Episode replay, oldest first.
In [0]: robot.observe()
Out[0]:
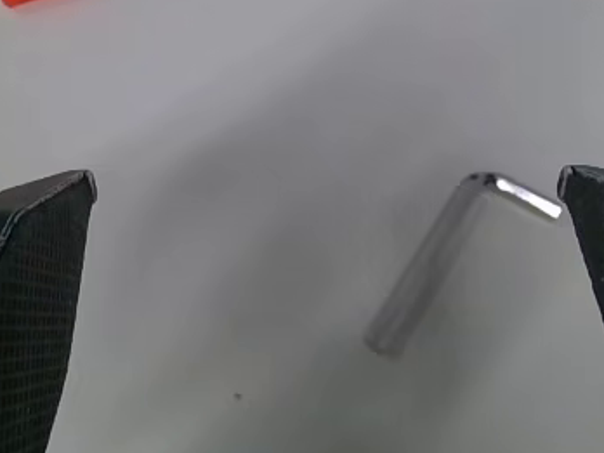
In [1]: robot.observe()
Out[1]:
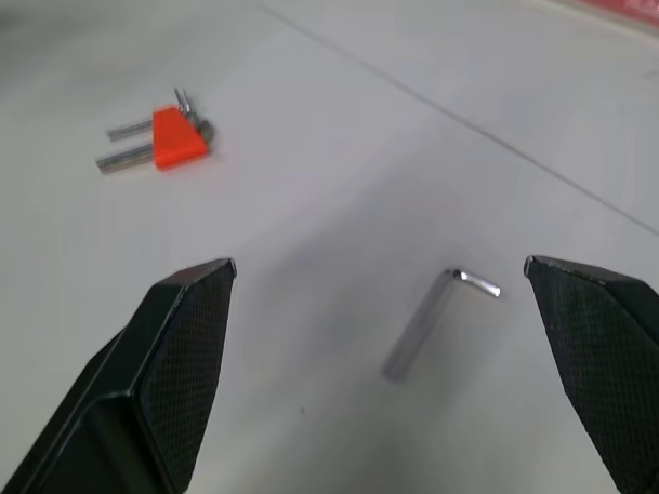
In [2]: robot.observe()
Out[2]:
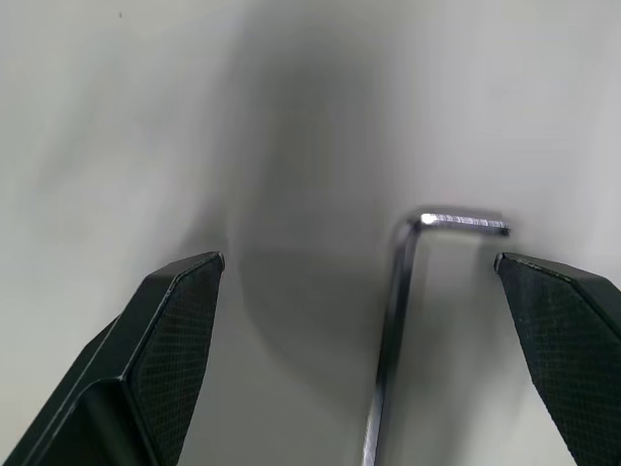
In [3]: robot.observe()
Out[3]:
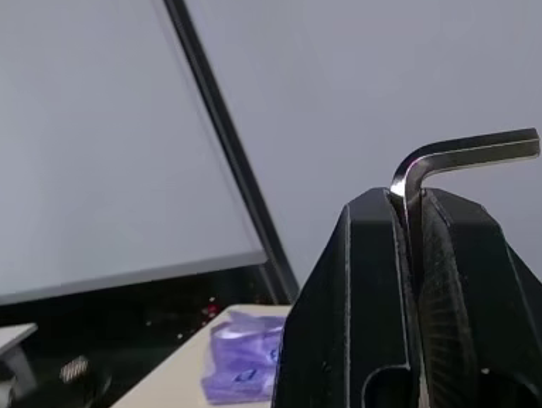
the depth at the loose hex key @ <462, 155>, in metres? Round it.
0.10
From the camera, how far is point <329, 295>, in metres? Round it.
0.07
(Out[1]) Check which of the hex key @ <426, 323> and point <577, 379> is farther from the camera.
hex key @ <426, 323>
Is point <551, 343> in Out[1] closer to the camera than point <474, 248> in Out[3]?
No.
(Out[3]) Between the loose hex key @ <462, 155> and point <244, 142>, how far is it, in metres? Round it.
0.79
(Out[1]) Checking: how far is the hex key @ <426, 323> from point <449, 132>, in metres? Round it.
0.14
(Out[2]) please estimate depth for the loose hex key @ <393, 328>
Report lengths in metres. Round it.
0.10
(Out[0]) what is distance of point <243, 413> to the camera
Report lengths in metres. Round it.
0.16
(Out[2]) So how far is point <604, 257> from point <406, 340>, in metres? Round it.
0.05
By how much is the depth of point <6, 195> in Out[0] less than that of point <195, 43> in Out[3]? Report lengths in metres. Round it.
0.75
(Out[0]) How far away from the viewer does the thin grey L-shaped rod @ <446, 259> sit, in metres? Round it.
0.19
